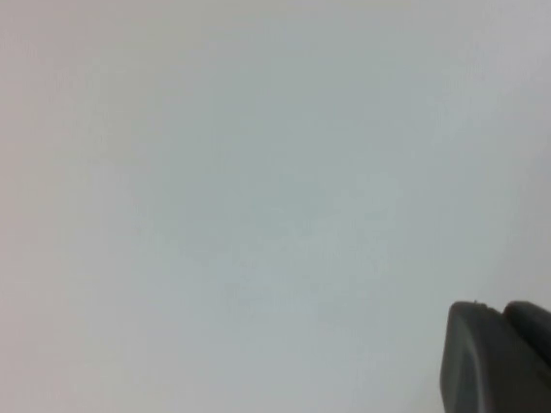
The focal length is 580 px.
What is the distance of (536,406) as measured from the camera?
0.072 m

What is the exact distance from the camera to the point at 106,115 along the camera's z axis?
0.371 metres

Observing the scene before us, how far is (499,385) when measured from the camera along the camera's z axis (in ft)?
0.256

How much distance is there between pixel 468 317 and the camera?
0.102m
